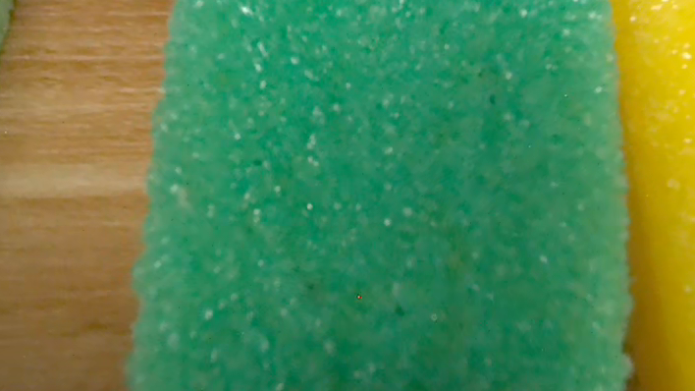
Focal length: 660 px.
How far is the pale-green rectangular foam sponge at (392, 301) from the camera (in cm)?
8.4
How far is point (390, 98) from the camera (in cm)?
9.1
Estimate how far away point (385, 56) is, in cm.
9.3
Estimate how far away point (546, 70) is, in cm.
9.5
